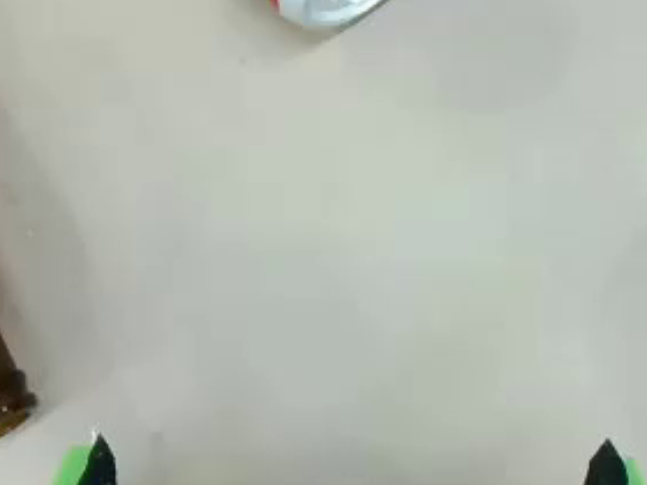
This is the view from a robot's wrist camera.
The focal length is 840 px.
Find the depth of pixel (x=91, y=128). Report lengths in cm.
25.4
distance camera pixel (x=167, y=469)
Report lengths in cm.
24.0
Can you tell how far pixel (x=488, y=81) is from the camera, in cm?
24.3
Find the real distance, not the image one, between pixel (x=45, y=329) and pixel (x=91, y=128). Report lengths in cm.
6.4
